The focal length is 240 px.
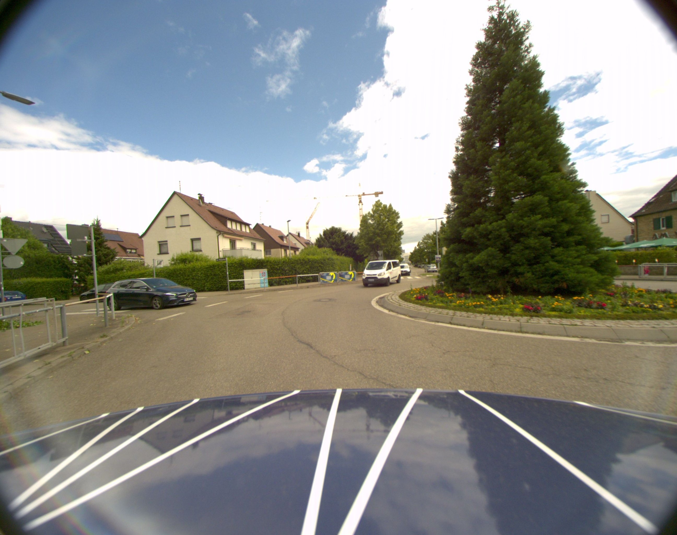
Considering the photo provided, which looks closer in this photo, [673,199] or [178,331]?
[178,331]

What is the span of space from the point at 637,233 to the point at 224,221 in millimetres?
52138

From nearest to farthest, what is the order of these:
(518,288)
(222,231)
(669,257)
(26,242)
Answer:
(518,288) → (26,242) → (669,257) → (222,231)

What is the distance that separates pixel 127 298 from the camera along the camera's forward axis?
11.5 m

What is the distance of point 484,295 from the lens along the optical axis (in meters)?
8.72

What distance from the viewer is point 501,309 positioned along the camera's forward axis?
7.24m

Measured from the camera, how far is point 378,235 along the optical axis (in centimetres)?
3420

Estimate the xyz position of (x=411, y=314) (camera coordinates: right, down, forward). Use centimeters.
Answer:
(237, 146, 784)

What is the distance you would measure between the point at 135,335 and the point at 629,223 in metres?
60.9

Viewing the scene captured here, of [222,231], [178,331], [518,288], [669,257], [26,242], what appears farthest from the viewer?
[222,231]

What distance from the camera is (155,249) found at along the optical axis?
27.4 metres

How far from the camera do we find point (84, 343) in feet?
18.9

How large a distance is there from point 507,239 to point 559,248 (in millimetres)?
2018

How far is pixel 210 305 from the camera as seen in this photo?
12.5 m

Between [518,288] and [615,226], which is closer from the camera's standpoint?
[518,288]

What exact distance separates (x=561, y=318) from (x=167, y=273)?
25526 millimetres

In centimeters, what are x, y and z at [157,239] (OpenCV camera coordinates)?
(-2092, -346, 2731)

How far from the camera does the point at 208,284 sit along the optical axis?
66.0 ft

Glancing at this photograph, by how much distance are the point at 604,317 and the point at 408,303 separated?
5144 millimetres

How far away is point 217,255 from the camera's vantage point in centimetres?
2607

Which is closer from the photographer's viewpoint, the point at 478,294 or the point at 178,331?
the point at 178,331

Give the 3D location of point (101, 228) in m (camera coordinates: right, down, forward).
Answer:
(-29.15, -5.13, 29.10)

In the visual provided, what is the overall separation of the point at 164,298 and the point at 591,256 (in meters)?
17.2
